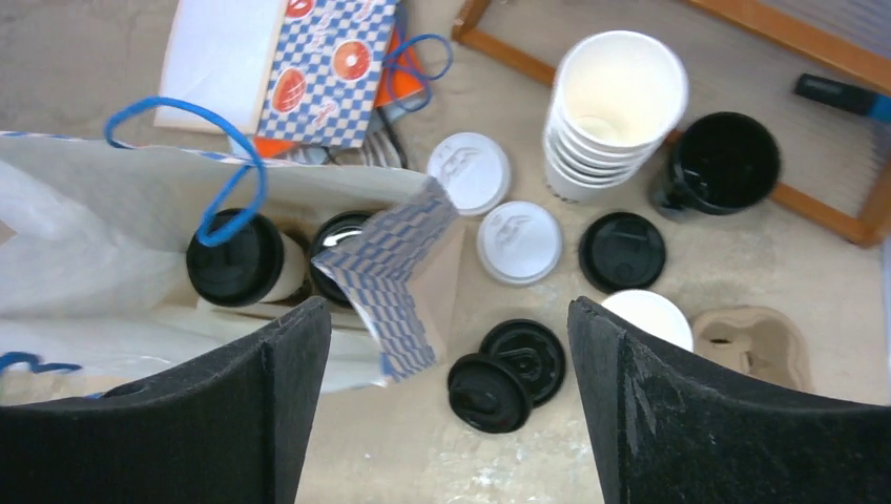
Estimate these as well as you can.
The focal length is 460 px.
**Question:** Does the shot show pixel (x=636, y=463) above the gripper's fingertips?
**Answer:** No.

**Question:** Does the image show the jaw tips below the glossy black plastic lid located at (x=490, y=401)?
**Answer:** No.

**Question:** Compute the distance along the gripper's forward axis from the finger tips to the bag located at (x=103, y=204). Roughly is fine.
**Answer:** I'd say 15 centimetres.

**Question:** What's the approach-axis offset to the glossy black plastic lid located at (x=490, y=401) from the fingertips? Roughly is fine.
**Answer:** About 8 centimetres, forward only.

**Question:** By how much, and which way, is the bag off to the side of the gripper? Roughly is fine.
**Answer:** That's 25 centimetres left.

